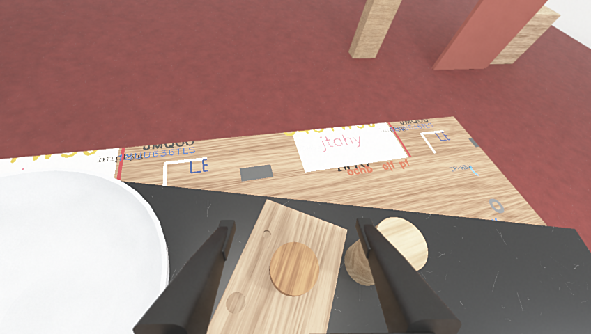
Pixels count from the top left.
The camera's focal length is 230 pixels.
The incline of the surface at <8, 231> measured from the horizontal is 54°.
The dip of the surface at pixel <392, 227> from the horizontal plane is 0°.
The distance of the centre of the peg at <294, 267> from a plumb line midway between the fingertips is 0.017 m.
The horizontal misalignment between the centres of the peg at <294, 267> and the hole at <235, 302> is 0.059 m.
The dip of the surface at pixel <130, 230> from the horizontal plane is 49°.
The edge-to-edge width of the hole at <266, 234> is 0.009 m.
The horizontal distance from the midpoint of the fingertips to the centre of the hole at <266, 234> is 0.027 m.
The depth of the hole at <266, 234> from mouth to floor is 0.004 m.
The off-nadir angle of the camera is 35°.
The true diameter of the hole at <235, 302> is 0.017 m.
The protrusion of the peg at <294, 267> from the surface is 0.012 m.
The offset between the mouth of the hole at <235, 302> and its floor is 0.003 m.
